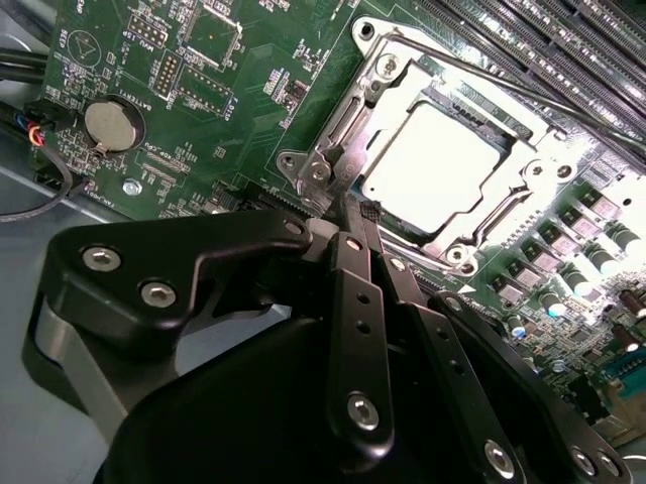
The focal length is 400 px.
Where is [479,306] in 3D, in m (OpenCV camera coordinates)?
(0.077, 0.032, 0.194)

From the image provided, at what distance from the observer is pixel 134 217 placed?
0.18 metres

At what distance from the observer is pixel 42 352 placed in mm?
76

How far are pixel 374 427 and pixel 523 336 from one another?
0.562 feet

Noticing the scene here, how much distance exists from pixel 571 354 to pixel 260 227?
0.19 m

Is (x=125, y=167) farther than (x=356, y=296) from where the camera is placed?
Yes

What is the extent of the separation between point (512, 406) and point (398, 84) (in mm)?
105

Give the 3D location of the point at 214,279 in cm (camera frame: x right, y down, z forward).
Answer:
(-2.4, 0.9, 9.1)

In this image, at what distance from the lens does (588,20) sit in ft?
0.42

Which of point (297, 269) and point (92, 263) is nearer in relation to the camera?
point (92, 263)

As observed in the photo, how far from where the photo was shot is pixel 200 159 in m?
0.17

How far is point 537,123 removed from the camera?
14.7 cm

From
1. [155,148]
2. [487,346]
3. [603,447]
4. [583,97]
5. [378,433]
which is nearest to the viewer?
[378,433]

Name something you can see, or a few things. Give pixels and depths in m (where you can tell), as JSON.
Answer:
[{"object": "thin silver wire lever", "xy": [505, 85]}, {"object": "green circuit board", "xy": [203, 91], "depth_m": 0.150}, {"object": "square window", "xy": [434, 166]}]

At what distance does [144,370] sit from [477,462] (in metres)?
0.06

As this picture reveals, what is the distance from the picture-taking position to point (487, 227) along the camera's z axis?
16.7 cm

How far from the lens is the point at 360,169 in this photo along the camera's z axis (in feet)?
0.51

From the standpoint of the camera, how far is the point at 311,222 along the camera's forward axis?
12.9 centimetres
